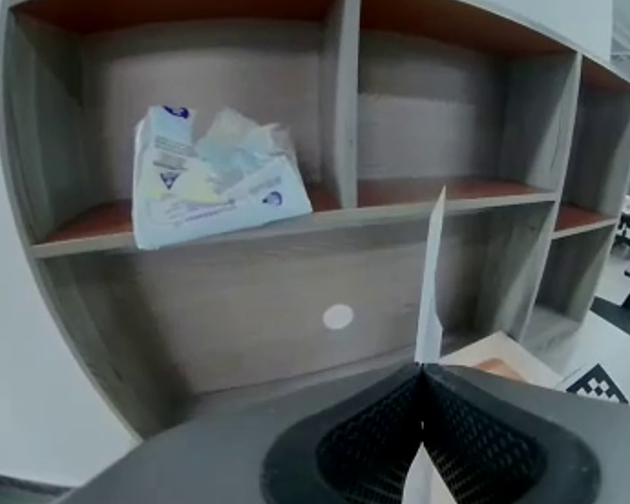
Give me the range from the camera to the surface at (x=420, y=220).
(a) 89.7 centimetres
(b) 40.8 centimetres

b

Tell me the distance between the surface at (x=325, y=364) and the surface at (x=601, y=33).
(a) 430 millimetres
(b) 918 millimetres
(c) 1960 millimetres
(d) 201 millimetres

b

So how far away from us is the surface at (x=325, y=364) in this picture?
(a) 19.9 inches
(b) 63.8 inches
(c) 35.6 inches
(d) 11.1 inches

a

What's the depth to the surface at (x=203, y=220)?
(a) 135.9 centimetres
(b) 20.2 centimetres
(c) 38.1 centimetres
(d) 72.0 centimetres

b

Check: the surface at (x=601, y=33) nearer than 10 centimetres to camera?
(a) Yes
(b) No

b

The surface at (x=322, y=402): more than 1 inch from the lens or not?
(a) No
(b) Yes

b

